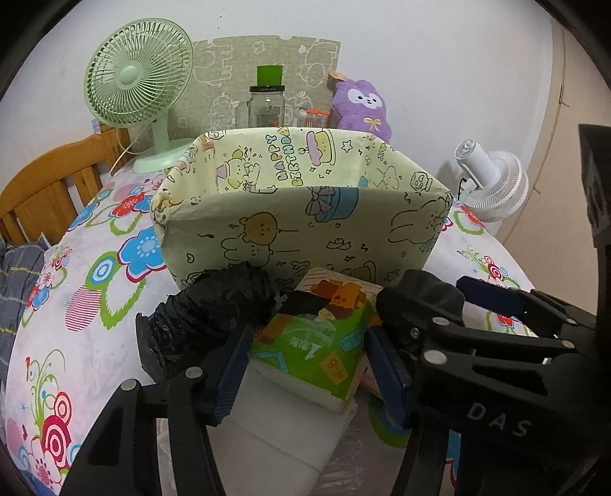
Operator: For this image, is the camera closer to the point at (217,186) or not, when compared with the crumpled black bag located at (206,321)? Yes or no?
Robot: No.
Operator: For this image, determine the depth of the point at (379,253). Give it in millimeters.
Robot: 157 millimeters.
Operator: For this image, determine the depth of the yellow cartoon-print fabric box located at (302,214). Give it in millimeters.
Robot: 120 millimeters.
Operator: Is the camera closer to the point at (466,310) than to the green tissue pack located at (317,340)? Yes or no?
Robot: No.
